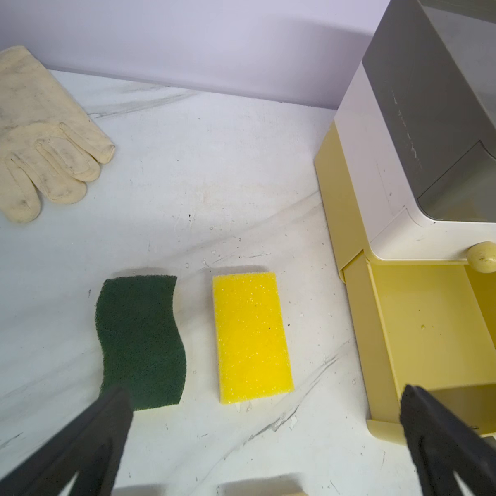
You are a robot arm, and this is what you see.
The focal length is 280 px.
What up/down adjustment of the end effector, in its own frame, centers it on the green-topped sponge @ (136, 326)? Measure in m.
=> The up/down offset of the green-topped sponge @ (136, 326) from the tool axis, in the gripper's own frame, is 0.090 metres down.
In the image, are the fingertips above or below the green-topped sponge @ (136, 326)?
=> In the image, the fingertips are below the green-topped sponge @ (136, 326).
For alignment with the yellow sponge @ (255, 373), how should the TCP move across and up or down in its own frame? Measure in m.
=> In the end effector's frame, pointing the fingers straight at the yellow sponge @ (255, 373) calls for a shift of 0.013 metres left and 0.132 metres down.
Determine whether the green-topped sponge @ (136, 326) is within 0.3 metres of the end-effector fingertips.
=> Yes
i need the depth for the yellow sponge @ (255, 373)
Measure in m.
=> The yellow sponge @ (255, 373) sits about 0.262 metres away.
